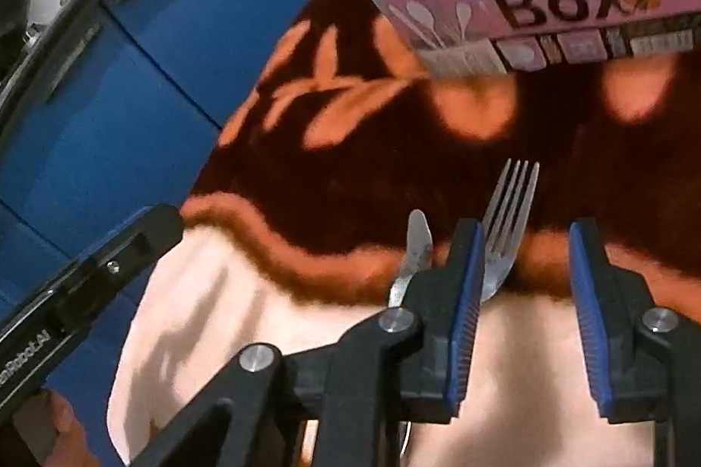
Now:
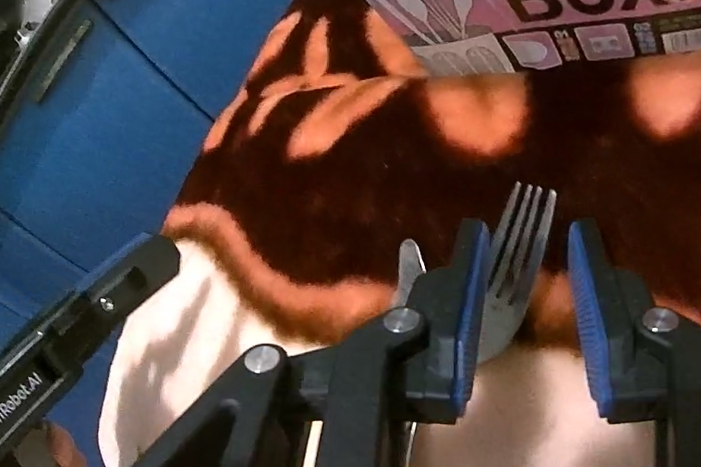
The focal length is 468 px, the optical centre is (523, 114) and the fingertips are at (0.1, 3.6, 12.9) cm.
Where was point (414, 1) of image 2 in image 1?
[422, 11]
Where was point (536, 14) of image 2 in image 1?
[525, 22]
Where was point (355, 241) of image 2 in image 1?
[369, 215]
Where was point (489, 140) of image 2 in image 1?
[485, 128]
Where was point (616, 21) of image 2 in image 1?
[591, 28]
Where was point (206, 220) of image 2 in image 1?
[223, 206]
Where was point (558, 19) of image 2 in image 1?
[543, 27]
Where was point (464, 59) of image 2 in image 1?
[464, 62]
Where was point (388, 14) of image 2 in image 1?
[399, 21]
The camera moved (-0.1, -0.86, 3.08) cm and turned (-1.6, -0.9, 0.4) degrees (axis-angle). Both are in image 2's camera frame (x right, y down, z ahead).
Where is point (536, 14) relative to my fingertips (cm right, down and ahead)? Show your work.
Match in image 1: (525, 22)
Lens distortion: small
Corrected for the turn = (525, 22) rotated by (1.6, 0.9, -0.4) degrees = (532, 8)
Parallax in y = 8 - 14 = -6 px, too small to triangulate
Estimated depth: about 15.7 cm
Right of the camera = (x - centre x) * depth / focal length = (536 - 523) * 15.7 / 468 = 0.4 cm
Down from the camera = (y - centre y) * depth / focal length = (14 - 114) * 15.7 / 468 = -3.4 cm
Offset = (right, down, depth) - fingertips = (0.4, -3.4, 15.7) - (0.1, 3.6, 12.9) = (0.3, -7.0, 2.8) cm
Is that point where the fingertips would close? no
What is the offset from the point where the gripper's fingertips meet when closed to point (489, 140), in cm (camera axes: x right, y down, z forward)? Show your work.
Match in image 1: (485, 128)
Lens distortion: small
Corrected for the turn = (485, 128) rotated by (1.6, 0.9, -0.4) degrees = (492, 115)
Parallax in y = 115 - 140 = -25 px
Pixels from centre = 115 - 114 = 1 px
Depth = (focal length * move down - pixels from centre * move ahead) / parallax = (468 * (-0.86) - 1 * 3.08) / (-25) = (-402.48 - 3.08) / (-25) = -405.56 / (-25) = 16.2 cm
Right of the camera = (x - centre x) * depth / focal length = (489 - 523) * 16.2 / 468 = -1.2 cm
Down from the camera = (y - centre y) * depth / focal length = (140 - 114) * 16.2 / 468 = 0.9 cm
Offset = (right, down, depth) - fingertips = (-1.2, 0.9, 16.2) - (0.1, 3.6, 12.9) = (-1.3, -2.7, 3.3) cm
Is that point where the fingertips would close? no
